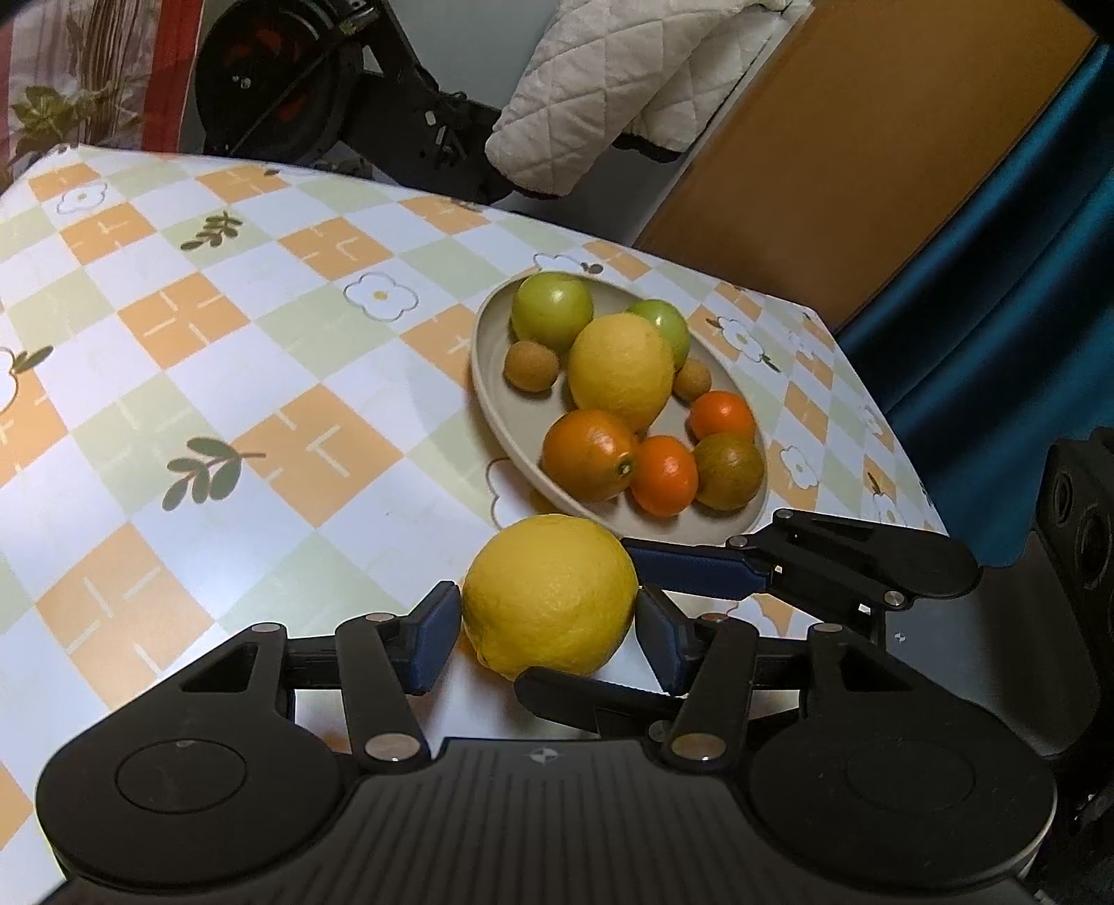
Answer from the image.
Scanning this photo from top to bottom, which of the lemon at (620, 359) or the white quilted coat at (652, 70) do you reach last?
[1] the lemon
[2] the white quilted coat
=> [1]
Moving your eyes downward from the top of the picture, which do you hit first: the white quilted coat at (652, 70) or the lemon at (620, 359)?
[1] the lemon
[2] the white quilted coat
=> [2]
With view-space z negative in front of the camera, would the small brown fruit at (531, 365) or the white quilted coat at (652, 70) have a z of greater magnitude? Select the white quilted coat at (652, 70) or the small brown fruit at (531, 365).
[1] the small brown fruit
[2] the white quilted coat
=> [2]
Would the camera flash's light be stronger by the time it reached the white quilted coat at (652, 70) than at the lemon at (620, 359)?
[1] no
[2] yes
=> [1]
